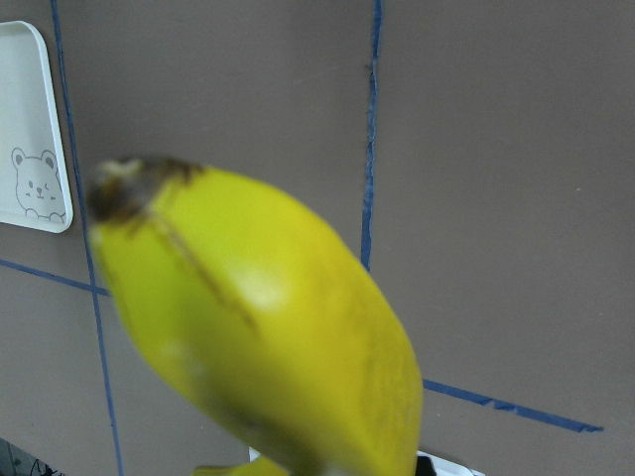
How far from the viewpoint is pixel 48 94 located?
22.33 inches

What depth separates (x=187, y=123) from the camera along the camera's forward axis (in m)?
0.487

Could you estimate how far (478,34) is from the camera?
340mm

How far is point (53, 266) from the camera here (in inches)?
26.39

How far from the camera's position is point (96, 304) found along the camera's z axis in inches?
25.46

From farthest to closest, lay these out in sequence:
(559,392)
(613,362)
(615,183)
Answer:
(559,392)
(613,362)
(615,183)

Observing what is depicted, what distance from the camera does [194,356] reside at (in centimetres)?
9.9

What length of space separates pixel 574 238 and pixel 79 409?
755 mm

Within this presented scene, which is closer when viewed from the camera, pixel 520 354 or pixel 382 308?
pixel 382 308

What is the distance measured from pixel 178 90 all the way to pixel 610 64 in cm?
38.7

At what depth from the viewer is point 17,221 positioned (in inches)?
26.60

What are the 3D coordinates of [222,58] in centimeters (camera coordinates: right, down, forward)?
(-9.3, -17.4, 44.6)

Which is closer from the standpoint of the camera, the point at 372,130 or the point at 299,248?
the point at 299,248

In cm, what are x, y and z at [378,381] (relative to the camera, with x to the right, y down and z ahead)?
(1.5, 3.7, 11.8)

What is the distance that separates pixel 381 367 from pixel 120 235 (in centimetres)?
7.2

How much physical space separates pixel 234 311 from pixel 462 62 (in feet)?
1.053

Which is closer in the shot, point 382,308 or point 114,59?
point 382,308

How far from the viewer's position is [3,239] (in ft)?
2.334

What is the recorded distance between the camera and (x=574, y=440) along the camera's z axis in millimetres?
388

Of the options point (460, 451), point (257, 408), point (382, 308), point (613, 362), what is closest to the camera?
point (257, 408)

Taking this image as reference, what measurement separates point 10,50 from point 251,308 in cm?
66.8

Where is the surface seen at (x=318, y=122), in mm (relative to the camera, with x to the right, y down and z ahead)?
(0, -104, 417)

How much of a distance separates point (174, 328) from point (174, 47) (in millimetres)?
443
